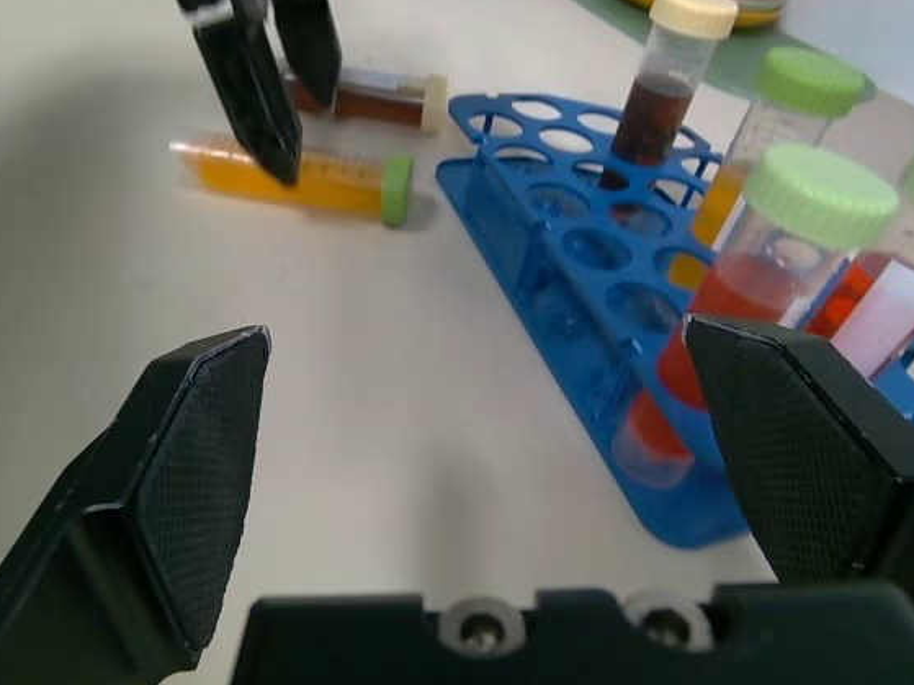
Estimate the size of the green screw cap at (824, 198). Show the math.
True size ≈ 3.1 cm
Edge pixels: (758, 165), (884, 228)
Apparent size = sqrt((884 - 758)^2 + (228 - 165)^2) = 141 px
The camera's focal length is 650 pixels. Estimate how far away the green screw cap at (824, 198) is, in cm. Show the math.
Depth = focal length * true size / apparent size = 650 * 3.1 / 141 = 14.3 cm
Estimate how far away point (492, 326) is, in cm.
27.0
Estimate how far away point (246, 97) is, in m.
0.259
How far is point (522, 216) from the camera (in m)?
0.269
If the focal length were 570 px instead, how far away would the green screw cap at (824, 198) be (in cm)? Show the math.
Depth = focal length * true size / apparent size = 570 * 3.1 / 141 = 12.5 cm
